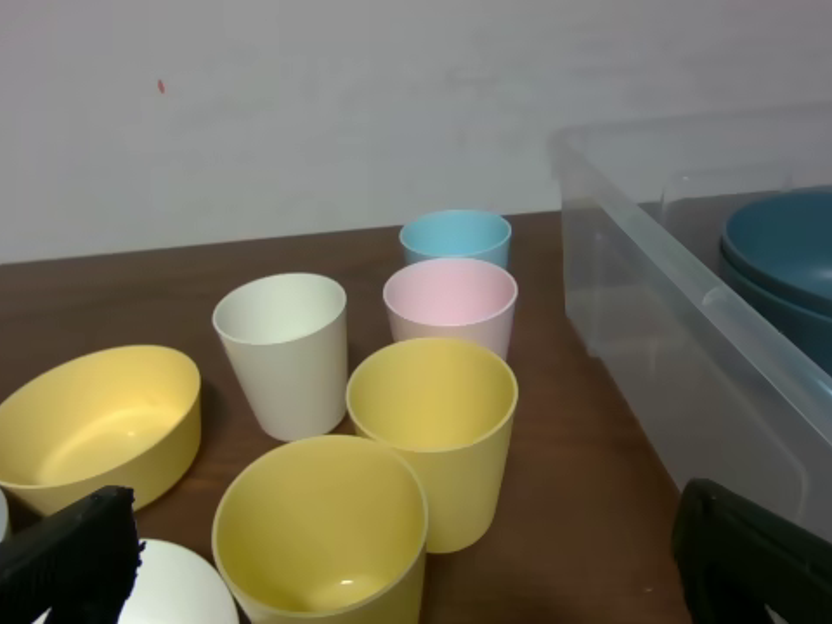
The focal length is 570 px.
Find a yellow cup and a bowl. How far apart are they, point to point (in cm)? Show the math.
Yellow cup: pixel (434, 387), depth ~ 29.3 cm
Bowl: pixel (96, 427), depth ~ 36.8 cm
Offset in the image plane ~ 22.0 cm
Depth offset = 36.8 - 29.3 = 7.5 cm
Distance = sqrt(offset in the image plane**2 + depth offset**2) = sqrt(22.0**2 + 7.5**2) = 23.2 cm
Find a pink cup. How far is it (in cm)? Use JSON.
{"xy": [449, 295], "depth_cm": 35.7}
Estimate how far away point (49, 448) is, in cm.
34.7
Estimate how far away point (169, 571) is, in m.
0.235
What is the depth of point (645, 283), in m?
0.265
